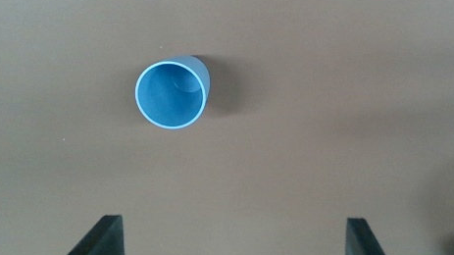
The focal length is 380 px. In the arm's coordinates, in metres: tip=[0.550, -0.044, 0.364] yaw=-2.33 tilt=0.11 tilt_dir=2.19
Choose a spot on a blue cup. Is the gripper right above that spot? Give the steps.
Blue cup: pixel (173, 87)
Where the gripper would land: (258, 72)
Offset right in the image ≈ -0.117 m
Offset up in the image ≈ -0.019 m
Image right, in the arm's axes = (cos(yaw), sin(yaw)) = (cos(-2.33), sin(-2.33)) = (-0.688, -0.725)
Image up, in the arm's axes = (-sin(yaw), cos(yaw)) = (0.725, -0.688)
Move = offset right · image right + offset up · image up = -0.117 · (-0.688, -0.725) + (-0.019) · (0.725, -0.688) = (0.067, 0.098) m
Target = tip + move = (0.550, -0.044) + (0.067, 0.098) = (0.617, 0.054) m
Distance to move = √(0.067² + 0.098²) = 0.119 m
Lined up (within 0.02 m)? 0.119 ≥ 0.02, so no
